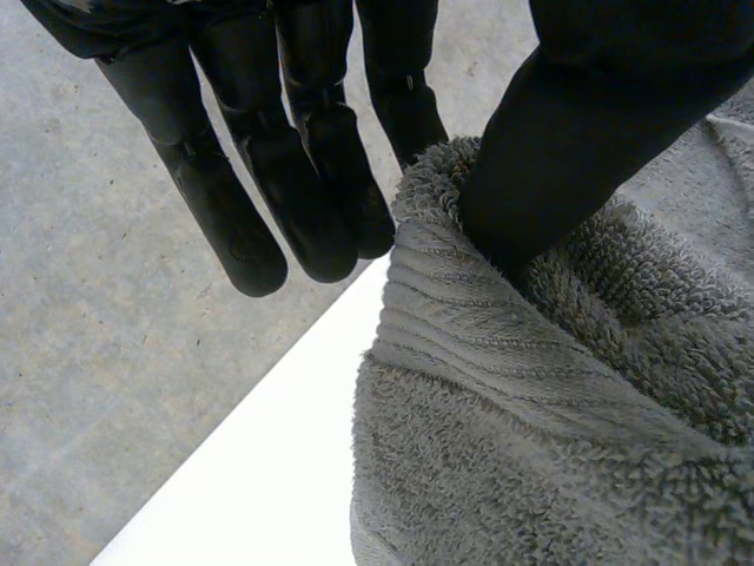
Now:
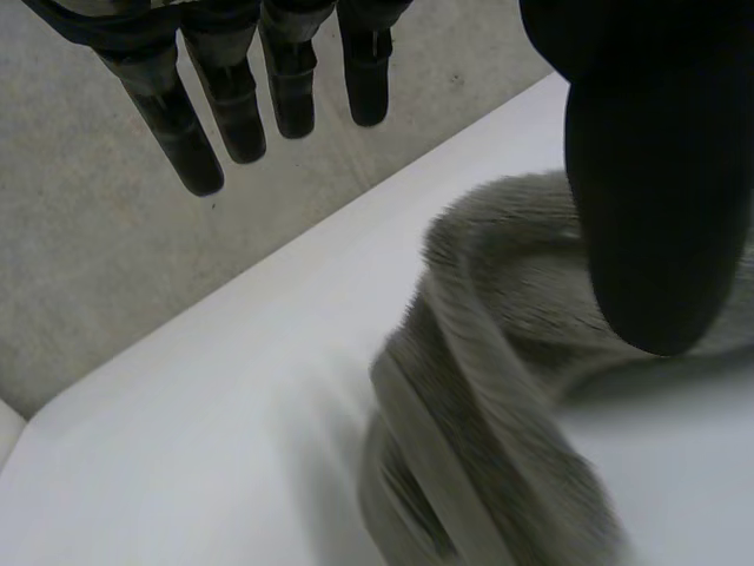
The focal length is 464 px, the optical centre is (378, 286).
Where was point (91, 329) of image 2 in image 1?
[95, 502]
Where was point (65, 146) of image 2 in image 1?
[39, 323]
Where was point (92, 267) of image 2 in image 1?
[86, 435]
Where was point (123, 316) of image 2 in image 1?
[127, 479]
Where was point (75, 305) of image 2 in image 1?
[75, 481]
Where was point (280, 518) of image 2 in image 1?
out of view
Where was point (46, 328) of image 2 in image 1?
[47, 514]
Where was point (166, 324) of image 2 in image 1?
[173, 476]
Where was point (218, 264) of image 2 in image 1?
[215, 398]
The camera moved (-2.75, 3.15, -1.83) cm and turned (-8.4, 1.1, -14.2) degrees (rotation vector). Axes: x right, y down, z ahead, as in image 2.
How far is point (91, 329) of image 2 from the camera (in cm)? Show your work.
In image 1: (95, 502)
Lens distortion: small
Corrected for the turn = (95, 502) rotated by (8.4, -1.1, 14.2) degrees = (61, 354)
Shift in x = 61 - 91 = -30 px
Pixels from centre = 61 - 378 = -317 px
Depth = (focal length × move right - pixels from centre × move ahead) / shift = (464 × (-2.75) - (-317) × (-1.83)) / (-30) = (-1276 - 580.11) / (-30) = -1856.11 / (-30) = 61.9 cm
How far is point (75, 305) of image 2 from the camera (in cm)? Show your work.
In image 1: (75, 481)
Lens distortion: small
Corrected for the turn = (75, 481) rotated by (8.4, -1.1, 14.2) degrees = (44, 330)
Shift in x = 44 - 75 = -31 px
Pixels from centre = 44 - 378 = -334 px
Depth = (focal length × move right - pixels from centre × move ahead) / shift = (464 × (-2.75) - (-334) × (-1.83)) / (-31) = (-1276 - 611.22) / (-31) = -1887.22 / (-31) = 60.9 cm
